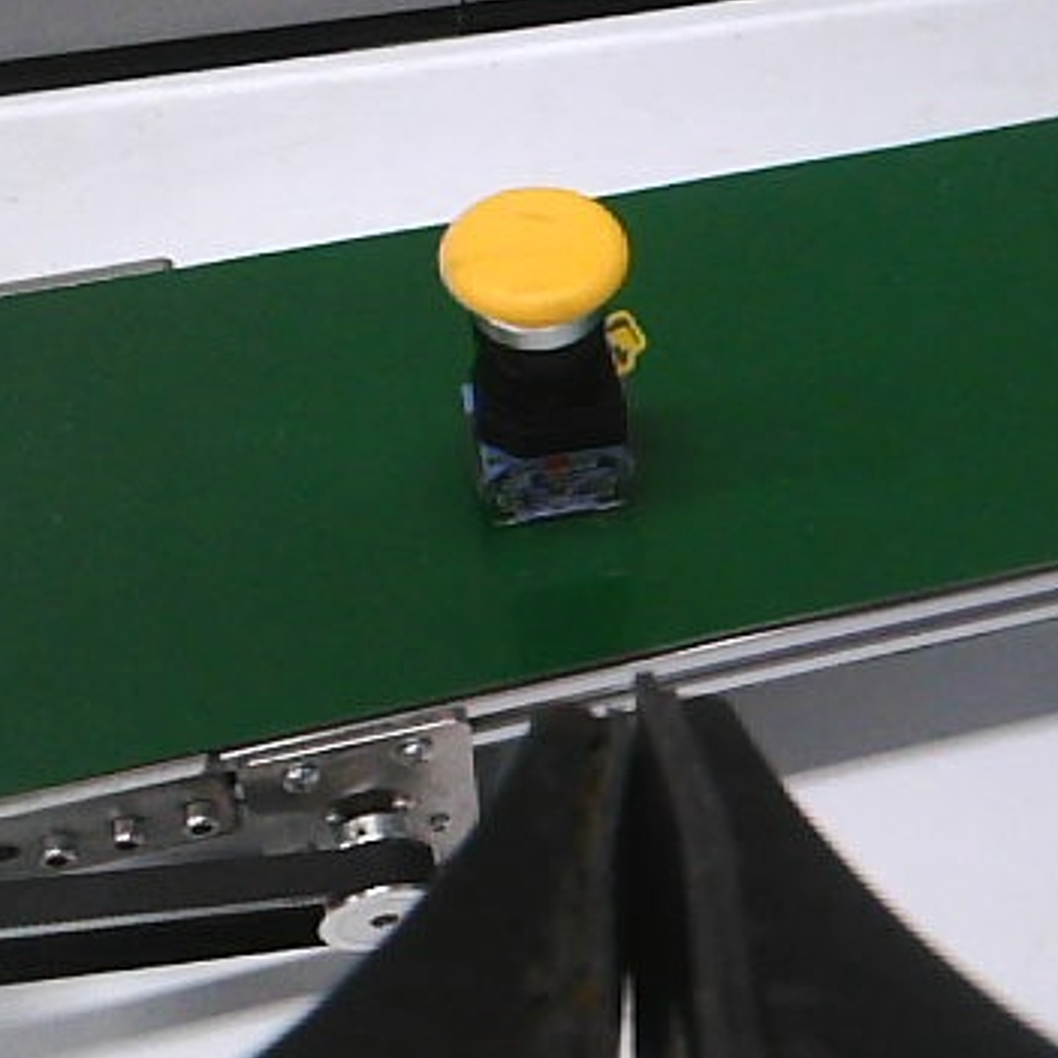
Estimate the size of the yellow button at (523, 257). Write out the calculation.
Real span ~ 3.8 cm
Edge pixels: (438, 257), (628, 257)
Apparent span = 628 - 438 = 190 px
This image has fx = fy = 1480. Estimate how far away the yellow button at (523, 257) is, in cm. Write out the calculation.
Depth = focal length * real span / apparent span = 1480 * 3.8 / 190 = 29.6 cm
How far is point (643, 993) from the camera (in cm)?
10.8
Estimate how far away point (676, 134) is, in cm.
54.7
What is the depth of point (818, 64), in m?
0.573
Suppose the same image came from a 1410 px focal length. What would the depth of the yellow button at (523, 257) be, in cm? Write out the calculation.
Depth = focal length * real span / apparent span = 1410 * 3.8 / 190 = 28.2 cm
